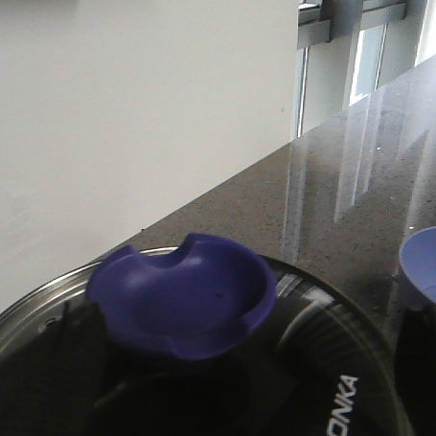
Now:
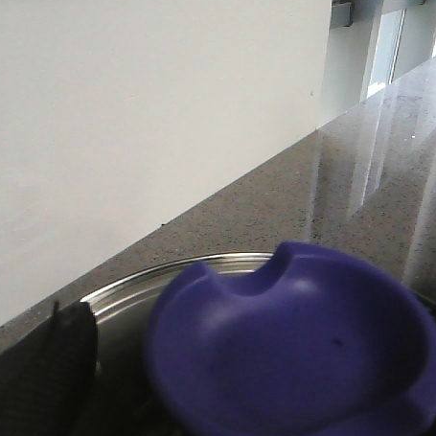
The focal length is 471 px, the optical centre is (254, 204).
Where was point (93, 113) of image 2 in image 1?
[77, 132]
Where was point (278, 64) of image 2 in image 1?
[249, 84]
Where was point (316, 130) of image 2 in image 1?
[288, 143]
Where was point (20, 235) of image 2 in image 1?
[13, 238]
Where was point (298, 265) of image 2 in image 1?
[197, 248]
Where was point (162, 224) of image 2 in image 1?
[142, 229]
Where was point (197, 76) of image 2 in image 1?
[172, 97]
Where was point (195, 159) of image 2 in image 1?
[171, 171]
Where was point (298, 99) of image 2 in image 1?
[270, 114]
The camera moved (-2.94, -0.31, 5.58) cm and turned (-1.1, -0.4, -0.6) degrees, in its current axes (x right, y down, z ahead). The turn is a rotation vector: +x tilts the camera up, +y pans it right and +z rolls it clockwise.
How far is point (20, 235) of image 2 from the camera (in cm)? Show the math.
Match in image 1: (13, 238)
Lens distortion: small
Corrected for the turn = (13, 238) rotated by (1.1, 0.4, 0.6) degrees = (17, 226)
Disparity in y = 226 - 235 = -9 px, too small to triangulate
Depth by eye: about 33.9 cm
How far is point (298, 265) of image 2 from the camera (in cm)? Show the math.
Match in image 1: (197, 248)
Lens distortion: small
Corrected for the turn = (197, 248) rotated by (1.1, 0.4, 0.6) degrees = (200, 238)
Disparity in x = 200 - 298 = -98 px
Pixels from centre = 200 - 254 = -54 px
Depth = (focal length * move right - pixels from centre * move ahead) / disparity = (471 * (-2.94) - (-54) * 5.58) / (-98) = (-1384.74 - (-301.32)) / (-98) = -1083.42 / (-98) = 11.1 cm
